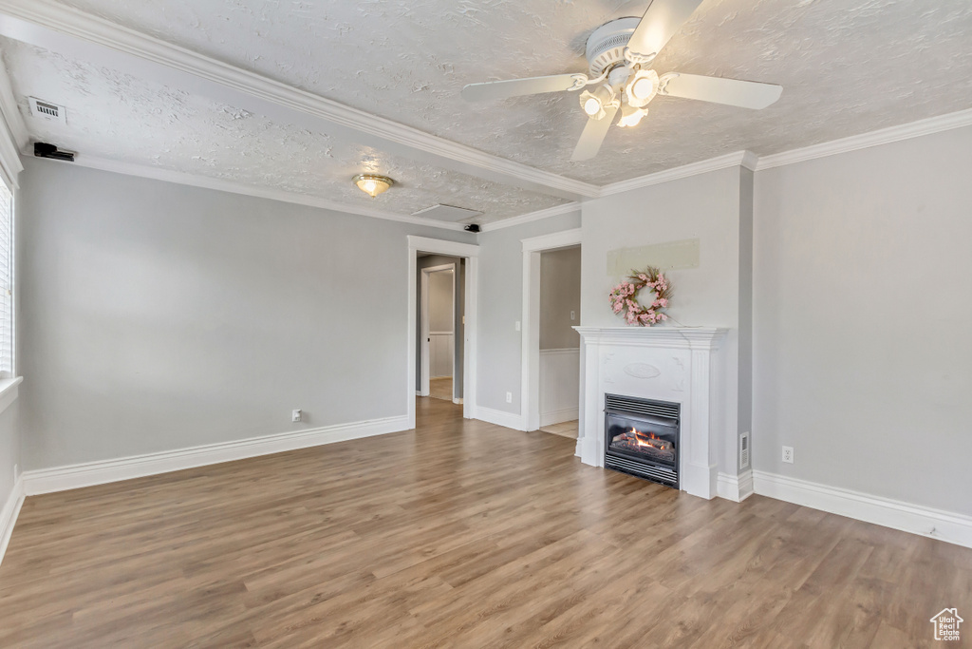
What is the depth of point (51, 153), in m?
3.247
